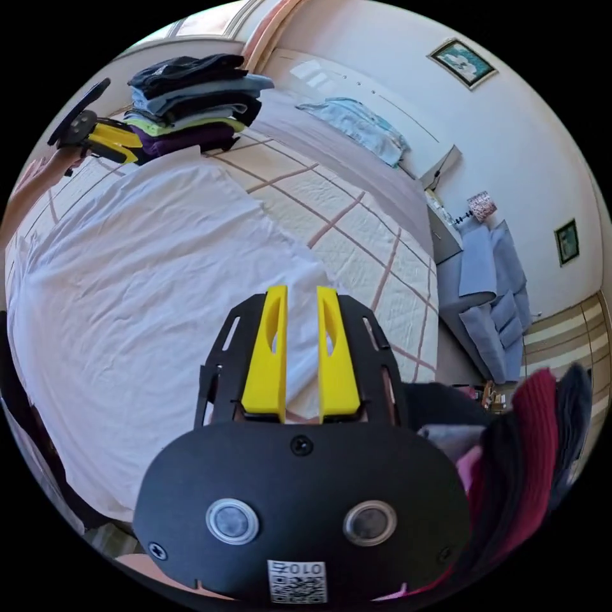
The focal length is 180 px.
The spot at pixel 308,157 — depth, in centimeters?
48.6cm from the camera.
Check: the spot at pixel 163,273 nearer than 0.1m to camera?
no
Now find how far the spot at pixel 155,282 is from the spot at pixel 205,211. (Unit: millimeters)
The distance is about 162mm.
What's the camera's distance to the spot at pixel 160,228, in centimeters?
It's 22.7cm away.
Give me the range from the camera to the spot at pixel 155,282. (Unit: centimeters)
20.6cm from the camera.
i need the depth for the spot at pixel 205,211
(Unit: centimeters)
It's about 27.3cm away.
